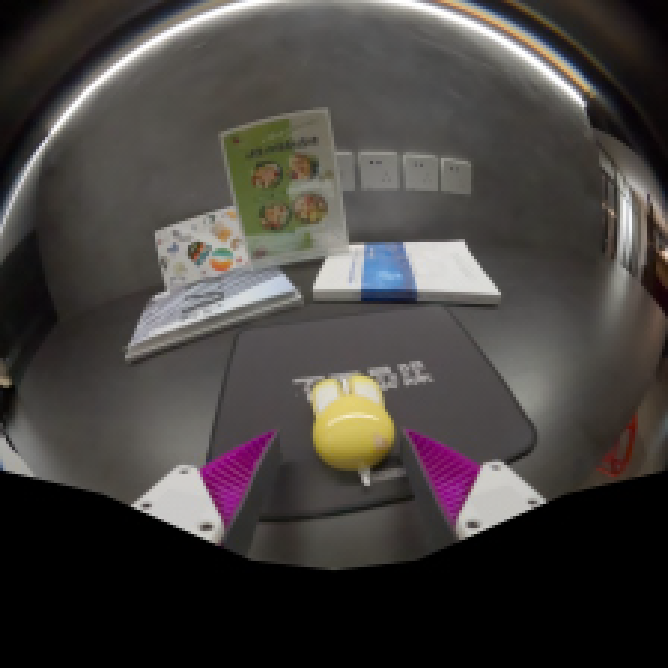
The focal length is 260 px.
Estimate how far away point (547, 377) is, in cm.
23.0
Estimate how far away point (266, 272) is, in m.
0.502
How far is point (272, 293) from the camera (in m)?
0.419
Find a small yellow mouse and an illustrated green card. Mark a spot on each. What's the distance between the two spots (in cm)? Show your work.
Small yellow mouse: at (353, 430), depth ~ 16.6 cm
Illustrated green card: at (281, 171), depth ~ 41.7 cm
Difference across the image ~ 38.7 cm
Depth difference = 41.7 - 16.6 = 25.1 cm
Distance = sqrt(difference across the image**2 + depth difference**2) = sqrt(38.7**2 + 25.1**2) = 46.1 cm
